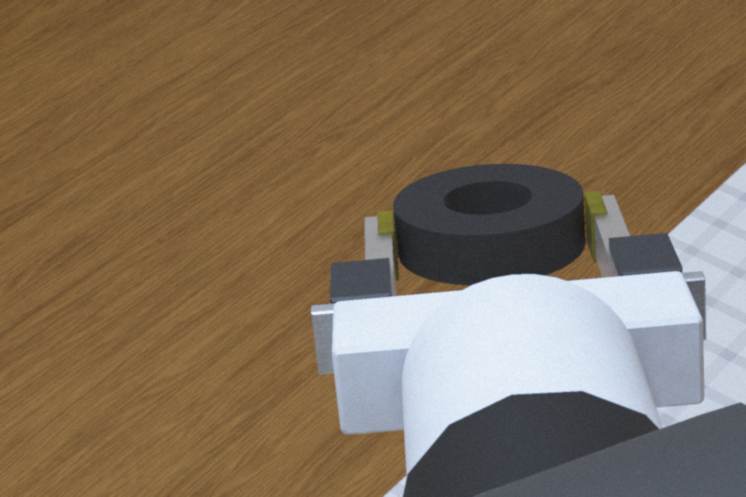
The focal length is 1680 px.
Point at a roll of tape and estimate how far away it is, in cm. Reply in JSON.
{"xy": [489, 238], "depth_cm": 56.9}
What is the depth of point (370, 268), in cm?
54.5
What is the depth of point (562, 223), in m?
0.577
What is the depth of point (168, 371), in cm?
197.7
